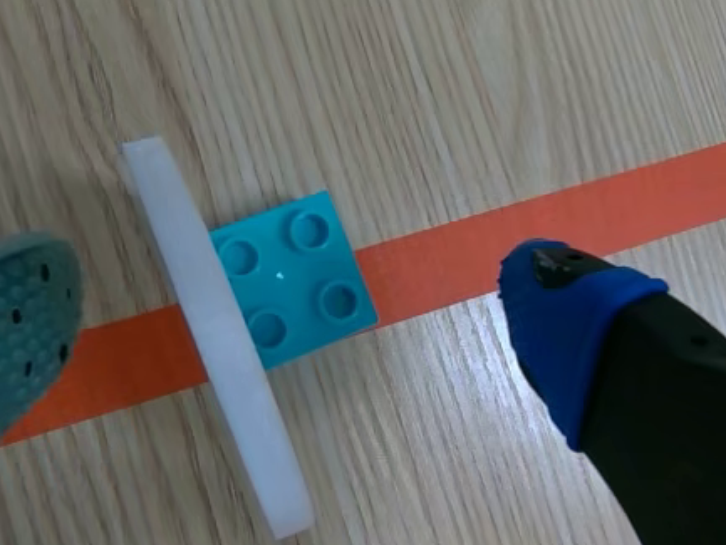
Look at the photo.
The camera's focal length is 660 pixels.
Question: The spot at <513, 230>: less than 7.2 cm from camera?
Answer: No.

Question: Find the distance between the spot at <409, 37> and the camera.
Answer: Around 17 cm.

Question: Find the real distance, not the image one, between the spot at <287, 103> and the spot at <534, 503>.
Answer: Around 12 cm.

